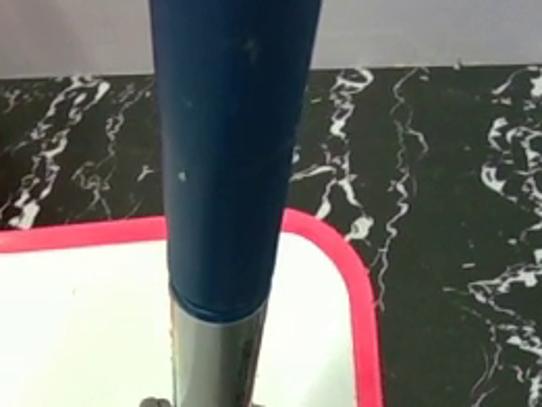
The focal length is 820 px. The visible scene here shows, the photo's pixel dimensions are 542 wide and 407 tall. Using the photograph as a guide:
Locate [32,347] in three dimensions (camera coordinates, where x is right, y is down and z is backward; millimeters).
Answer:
(-63, 38, -207)

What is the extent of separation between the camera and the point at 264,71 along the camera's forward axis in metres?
0.061

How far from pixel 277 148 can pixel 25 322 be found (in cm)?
15.9

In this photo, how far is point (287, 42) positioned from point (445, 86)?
21.90 inches

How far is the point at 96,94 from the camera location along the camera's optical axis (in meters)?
0.650

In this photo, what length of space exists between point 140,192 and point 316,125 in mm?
131

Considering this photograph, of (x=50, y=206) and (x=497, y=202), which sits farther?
(x=50, y=206)

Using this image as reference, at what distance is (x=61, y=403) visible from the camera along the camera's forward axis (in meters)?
0.203

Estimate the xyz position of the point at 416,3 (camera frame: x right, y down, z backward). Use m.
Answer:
(0.100, -0.137, -0.598)

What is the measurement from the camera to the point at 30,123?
62.8 centimetres

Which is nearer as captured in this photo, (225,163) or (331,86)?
(225,163)

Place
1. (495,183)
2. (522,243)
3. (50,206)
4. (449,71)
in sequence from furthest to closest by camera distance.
(449,71) > (50,206) > (495,183) > (522,243)

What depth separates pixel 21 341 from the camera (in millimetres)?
208

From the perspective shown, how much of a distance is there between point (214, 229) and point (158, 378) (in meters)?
0.137

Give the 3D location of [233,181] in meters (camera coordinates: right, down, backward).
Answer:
(-0.003, -0.002, -0.069)

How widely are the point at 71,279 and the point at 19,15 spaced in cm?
50.1

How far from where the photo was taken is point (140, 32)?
25.51 inches

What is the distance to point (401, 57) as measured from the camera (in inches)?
24.53

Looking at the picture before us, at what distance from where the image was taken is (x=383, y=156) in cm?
53.9

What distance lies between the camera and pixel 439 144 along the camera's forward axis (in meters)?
0.544

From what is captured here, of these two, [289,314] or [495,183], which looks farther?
[495,183]

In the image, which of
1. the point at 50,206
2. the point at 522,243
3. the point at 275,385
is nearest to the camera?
the point at 275,385
